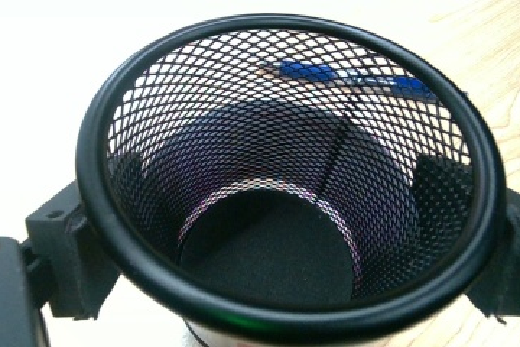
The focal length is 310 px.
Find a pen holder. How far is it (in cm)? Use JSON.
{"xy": [292, 190], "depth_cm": 14.9}
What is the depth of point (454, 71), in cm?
24.3
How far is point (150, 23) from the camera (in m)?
0.274
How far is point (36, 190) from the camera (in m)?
0.179
